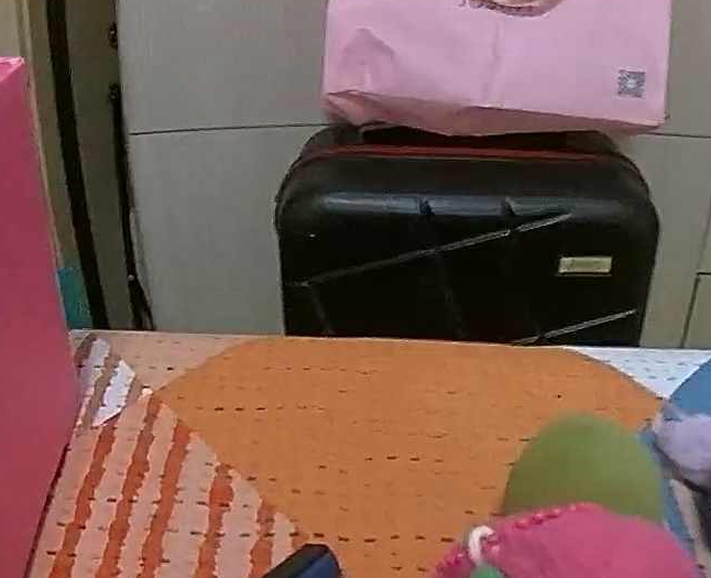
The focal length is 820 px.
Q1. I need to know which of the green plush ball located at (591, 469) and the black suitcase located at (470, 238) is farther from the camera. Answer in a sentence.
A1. Comparing how far the green plush ball located at (591, 469) and the black suitcase located at (470, 238) are from the camera, the farther is the black suitcase.

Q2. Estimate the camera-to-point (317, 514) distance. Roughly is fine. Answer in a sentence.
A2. Point (317, 514) sits 0.22 m from the camera.

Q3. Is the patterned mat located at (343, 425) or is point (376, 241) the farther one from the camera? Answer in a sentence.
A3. In terms of distance to the camera, between the patterned mat located at (343, 425) and point (376, 241) the larger belongs to point (376, 241).

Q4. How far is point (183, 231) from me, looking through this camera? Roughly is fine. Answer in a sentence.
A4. Point (183, 231) is at a depth of 0.98 m.

